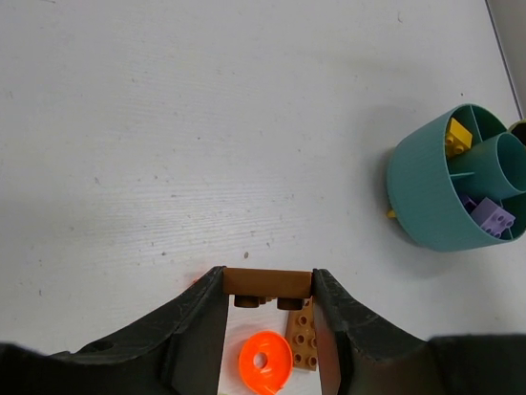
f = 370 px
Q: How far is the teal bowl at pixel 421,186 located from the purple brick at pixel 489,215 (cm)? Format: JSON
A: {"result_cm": 6.7}
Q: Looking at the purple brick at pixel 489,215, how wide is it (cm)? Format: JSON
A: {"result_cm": 3.3}
